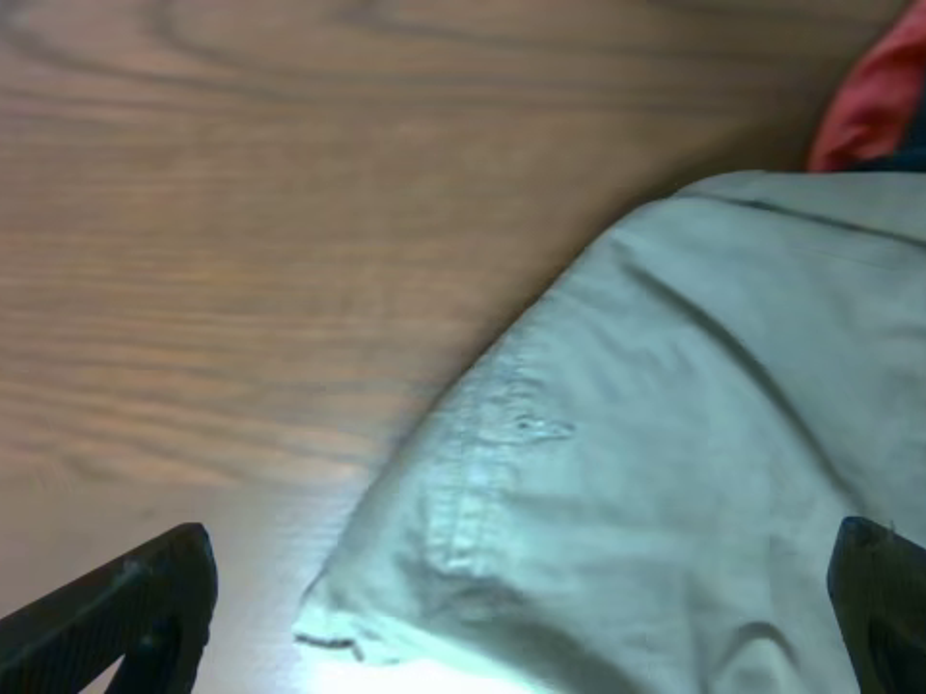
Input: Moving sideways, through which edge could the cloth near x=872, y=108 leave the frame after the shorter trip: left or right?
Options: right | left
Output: right
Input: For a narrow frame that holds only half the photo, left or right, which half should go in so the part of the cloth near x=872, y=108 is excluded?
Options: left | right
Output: left
